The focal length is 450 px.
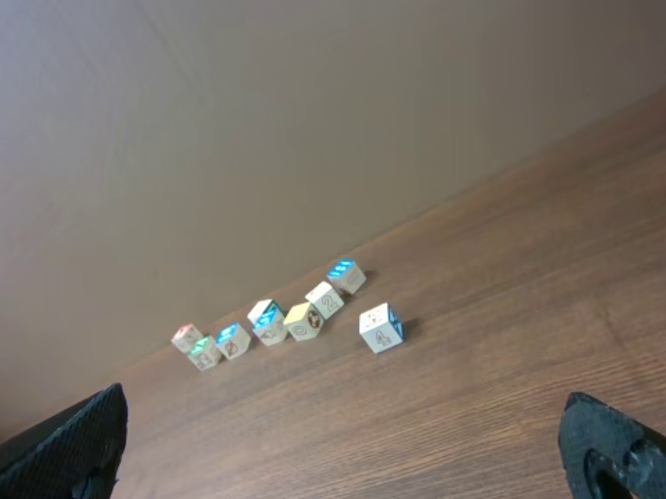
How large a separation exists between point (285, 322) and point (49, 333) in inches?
20.73

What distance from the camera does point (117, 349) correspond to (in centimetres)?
80.3

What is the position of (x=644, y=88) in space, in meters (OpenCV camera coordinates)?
(0.374, -0.194, 0.524)

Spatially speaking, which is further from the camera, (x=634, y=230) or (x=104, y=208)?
(x=104, y=208)

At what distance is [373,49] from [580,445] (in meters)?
0.53

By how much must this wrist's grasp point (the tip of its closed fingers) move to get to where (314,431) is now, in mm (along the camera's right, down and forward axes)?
(-18, 122, 291)

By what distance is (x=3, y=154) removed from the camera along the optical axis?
639mm

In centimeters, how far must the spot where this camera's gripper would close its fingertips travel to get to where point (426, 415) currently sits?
26.1

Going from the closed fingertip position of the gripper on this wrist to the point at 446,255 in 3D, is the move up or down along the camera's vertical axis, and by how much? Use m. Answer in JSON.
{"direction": "up", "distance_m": 0.028}

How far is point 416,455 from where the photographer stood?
0.31 metres

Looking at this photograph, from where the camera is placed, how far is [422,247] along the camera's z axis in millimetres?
541

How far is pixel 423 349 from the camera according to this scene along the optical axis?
39.0 cm

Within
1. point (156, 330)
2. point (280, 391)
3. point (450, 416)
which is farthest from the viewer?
point (156, 330)

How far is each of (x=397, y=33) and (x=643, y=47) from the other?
28.4 cm

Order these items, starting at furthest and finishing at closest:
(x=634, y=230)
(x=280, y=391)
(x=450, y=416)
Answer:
(x=280, y=391) > (x=634, y=230) > (x=450, y=416)

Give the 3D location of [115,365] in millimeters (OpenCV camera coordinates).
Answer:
(-393, 210, 823)

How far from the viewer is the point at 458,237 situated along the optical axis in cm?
50.9

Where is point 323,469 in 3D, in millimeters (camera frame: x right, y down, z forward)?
(-6, 169, 346)

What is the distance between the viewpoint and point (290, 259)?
0.68 m

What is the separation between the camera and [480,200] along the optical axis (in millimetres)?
552

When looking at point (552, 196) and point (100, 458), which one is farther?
point (552, 196)

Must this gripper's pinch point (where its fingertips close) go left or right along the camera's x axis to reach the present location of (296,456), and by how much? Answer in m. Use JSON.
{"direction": "left", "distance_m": 0.032}

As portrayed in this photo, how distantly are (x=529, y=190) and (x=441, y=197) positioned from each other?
13.2 cm

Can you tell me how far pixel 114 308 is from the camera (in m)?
0.76

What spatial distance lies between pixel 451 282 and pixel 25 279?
0.69 m

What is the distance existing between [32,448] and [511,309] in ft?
1.17

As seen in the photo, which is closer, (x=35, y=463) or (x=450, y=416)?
(x=35, y=463)
